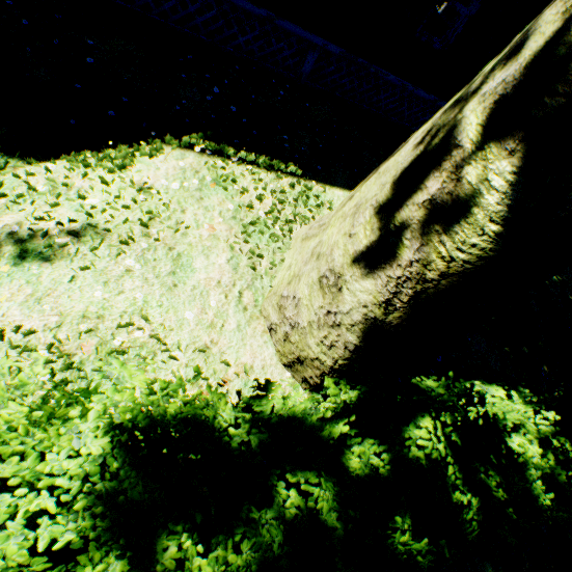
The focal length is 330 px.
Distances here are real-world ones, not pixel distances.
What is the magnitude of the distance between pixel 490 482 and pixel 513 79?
9.84ft

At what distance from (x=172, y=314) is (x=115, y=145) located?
2.65 metres

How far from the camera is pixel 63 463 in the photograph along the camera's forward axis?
4.81 ft

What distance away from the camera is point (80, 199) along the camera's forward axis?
11.9 feet

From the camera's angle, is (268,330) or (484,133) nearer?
(484,133)

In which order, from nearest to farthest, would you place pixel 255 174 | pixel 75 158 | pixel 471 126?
1. pixel 471 126
2. pixel 75 158
3. pixel 255 174

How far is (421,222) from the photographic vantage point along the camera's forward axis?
2750 mm

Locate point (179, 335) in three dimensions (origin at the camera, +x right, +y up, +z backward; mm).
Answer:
(-1048, -488, -3310)

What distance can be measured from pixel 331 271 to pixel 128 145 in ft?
9.80

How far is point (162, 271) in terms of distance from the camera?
3.57 meters

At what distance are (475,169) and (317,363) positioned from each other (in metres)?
2.15

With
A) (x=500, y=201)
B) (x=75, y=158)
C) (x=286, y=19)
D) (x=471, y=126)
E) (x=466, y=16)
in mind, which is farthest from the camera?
(x=466, y=16)

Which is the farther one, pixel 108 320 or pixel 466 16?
pixel 466 16

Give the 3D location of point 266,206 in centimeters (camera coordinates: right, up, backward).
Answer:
(-28, 115, -477)

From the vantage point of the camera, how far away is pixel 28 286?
3.15 metres

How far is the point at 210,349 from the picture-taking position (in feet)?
11.1

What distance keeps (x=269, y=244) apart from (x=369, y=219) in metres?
1.60

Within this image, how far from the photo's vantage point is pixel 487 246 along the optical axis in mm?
2449

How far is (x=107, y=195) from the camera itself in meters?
3.73

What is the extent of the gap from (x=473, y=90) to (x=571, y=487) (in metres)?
3.55

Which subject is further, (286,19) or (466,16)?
(466,16)

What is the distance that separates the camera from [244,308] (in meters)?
3.78

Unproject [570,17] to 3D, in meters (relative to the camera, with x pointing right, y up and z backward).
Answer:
(1.78, 1.68, -2.02)
